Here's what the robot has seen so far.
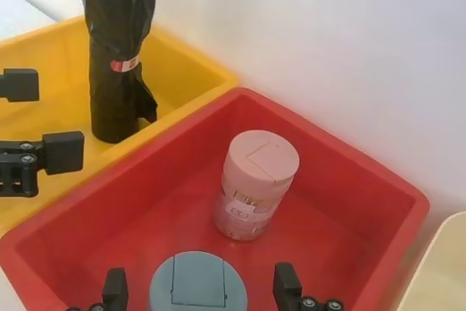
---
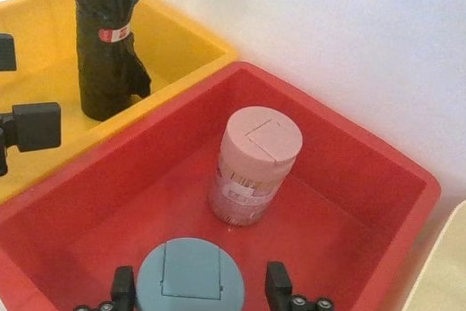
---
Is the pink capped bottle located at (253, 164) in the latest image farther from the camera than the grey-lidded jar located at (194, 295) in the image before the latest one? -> yes
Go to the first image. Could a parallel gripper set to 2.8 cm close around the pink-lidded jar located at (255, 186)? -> no
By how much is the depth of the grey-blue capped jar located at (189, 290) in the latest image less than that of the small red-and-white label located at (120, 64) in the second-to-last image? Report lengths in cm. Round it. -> 12 cm
